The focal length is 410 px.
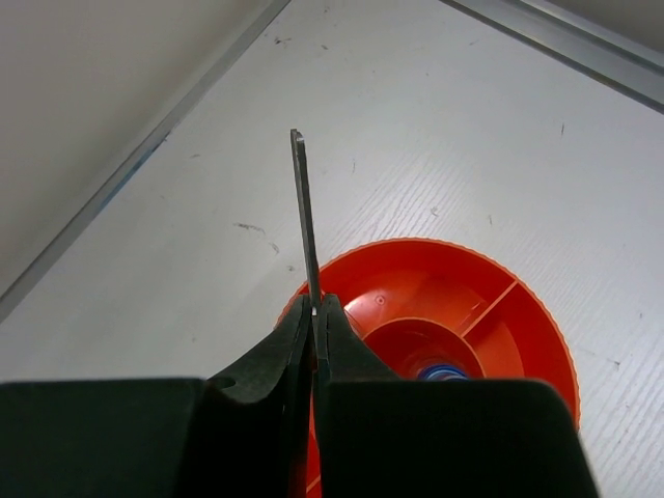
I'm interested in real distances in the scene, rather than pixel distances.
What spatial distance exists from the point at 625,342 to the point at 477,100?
209mm

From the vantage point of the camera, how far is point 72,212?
1.224 ft

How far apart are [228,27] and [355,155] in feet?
0.613

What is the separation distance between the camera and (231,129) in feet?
1.191

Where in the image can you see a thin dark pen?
(304, 218)

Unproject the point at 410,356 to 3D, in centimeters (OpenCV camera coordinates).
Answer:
(3.4, 4.6, 18.3)

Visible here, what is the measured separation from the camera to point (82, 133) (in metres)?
0.337

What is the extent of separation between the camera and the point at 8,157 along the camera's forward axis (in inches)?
11.83

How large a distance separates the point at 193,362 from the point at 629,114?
385 millimetres

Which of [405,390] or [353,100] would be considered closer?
[405,390]

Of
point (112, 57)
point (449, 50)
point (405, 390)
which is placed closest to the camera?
point (405, 390)

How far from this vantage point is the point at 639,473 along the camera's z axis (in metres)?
0.253

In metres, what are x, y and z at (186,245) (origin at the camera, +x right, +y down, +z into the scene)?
(-0.123, -0.006, 0.342)

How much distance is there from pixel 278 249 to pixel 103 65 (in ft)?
0.648

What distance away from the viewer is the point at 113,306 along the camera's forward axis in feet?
1.111

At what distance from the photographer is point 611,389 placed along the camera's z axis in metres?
0.266

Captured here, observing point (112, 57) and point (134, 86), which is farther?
point (134, 86)

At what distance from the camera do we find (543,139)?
0.316 meters
